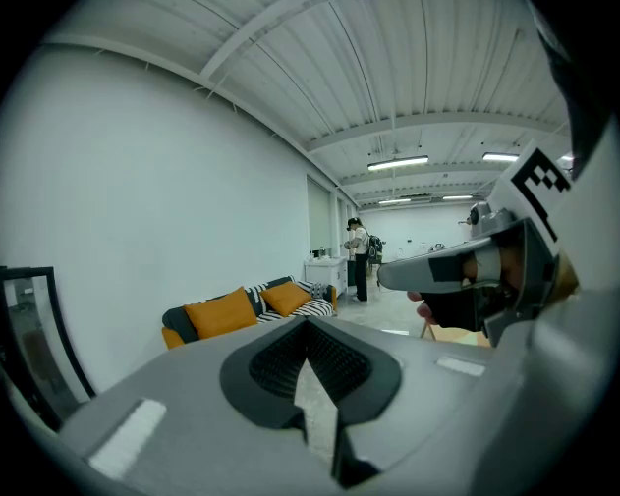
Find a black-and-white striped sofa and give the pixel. 314,307
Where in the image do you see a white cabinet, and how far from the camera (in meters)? 326,272, 2.34 m
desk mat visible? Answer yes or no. No.
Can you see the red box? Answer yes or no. No.
